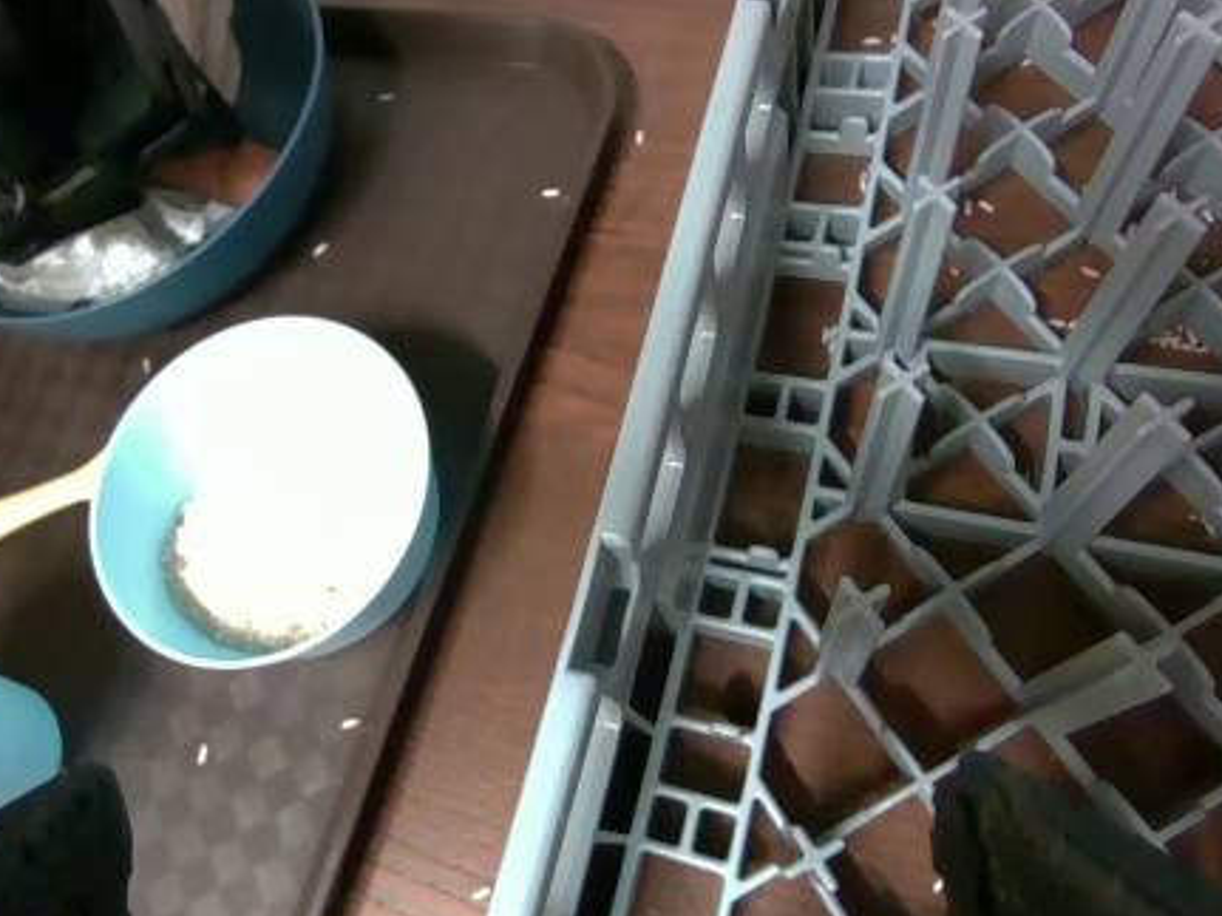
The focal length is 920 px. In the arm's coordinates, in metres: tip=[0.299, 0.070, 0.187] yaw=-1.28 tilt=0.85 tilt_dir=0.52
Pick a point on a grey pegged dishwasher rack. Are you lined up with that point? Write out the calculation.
Grey pegged dishwasher rack: pixel (1169, 432)
Going straight down, the gripper lands at: (680, 863)
Error right in the image ≈ 0.116 m
Error up in the image ≈ 0.083 m
Image right, in the arm's axes = (cos(yaw), sin(yaw)) = (cos(-1.28), sin(-1.28)) = (0.287, -0.958)
Image up, in the arm's axes = (-sin(yaw), cos(yaw)) = (0.958, 0.287)
Move = error right * image right + error up * image up = 0.116 * (0.287, -0.958) + 0.083 * (0.958, 0.287) = (0.113, -0.087) m
New position = tip + move = (0.299, 0.070) + (0.113, -0.087) = (0.412, -0.017) m
Distance to move = sqrt(0.113^2 + (-0.087)^2) = 0.143 m
Lined up (within 0.02 m)? 0.143 >= 0.02, so no
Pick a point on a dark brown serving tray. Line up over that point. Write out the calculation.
Dark brown serving tray: pixel (426, 250)
Going straight down, the gripper lands at: (680, 863)
Error right in the image ≈ -0.086 m
Error up in the image ≈ 0.228 m
Image right, in the arm's axes = (cos(yaw), sin(yaw)) = (cos(-1.28), sin(-1.28)) = (0.287, -0.958)
Image up, in the arm's axes = (-sin(yaw), cos(yaw)) = (0.958, 0.287)
Move = error right * image right + error up * image up = -0.086 * (0.287, -0.958) + 0.228 * (0.958, 0.287) = (0.194, 0.148) m
New position = tip + move = (0.299, 0.070) + (0.194, 0.148) = (0.493, 0.218) m
Distance to move = sqrt(0.194^2 + 0.148^2) = 0.244 m
Lined up to begin with (within 0.02 m)? 0.244 >= 0.02, so no
